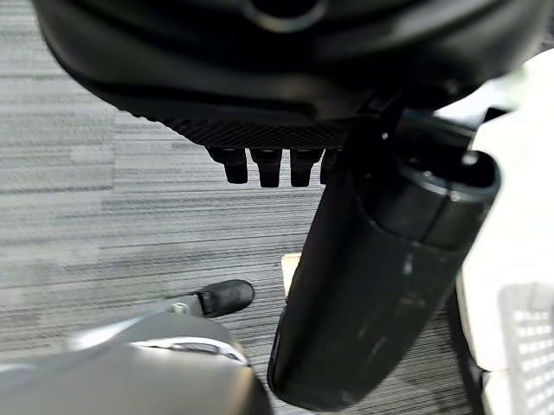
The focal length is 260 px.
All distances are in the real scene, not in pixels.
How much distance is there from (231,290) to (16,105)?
0.645 meters

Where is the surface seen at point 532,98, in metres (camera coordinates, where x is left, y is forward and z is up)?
(-0.321, 0.346, 0.158)

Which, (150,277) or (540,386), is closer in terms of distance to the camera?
(540,386)

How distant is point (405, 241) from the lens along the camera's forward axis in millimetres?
48

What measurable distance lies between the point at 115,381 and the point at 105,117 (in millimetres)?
690

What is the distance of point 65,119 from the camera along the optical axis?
59.5 cm

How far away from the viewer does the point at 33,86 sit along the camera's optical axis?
0.598 meters

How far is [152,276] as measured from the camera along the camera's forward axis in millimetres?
548

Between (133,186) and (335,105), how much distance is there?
644 mm

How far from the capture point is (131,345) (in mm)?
132

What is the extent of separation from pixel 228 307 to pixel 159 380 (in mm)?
454

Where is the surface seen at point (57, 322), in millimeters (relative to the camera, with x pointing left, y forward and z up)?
(448, 501, -200)

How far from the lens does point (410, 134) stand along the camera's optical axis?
51 millimetres

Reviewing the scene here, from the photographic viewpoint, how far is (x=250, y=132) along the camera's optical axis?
0.076 m

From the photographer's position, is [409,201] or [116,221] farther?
[116,221]

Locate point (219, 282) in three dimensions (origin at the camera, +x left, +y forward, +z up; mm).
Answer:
(154, 567, -139)

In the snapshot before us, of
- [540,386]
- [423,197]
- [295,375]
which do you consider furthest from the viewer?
[540,386]

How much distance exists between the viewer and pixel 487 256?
28.0cm

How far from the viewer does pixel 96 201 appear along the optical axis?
56.7 centimetres

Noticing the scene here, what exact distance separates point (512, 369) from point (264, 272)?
0.433 m

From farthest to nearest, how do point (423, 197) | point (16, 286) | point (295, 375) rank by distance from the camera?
point (16, 286) → point (295, 375) → point (423, 197)

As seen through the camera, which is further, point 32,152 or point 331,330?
point 32,152

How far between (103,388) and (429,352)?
684 mm
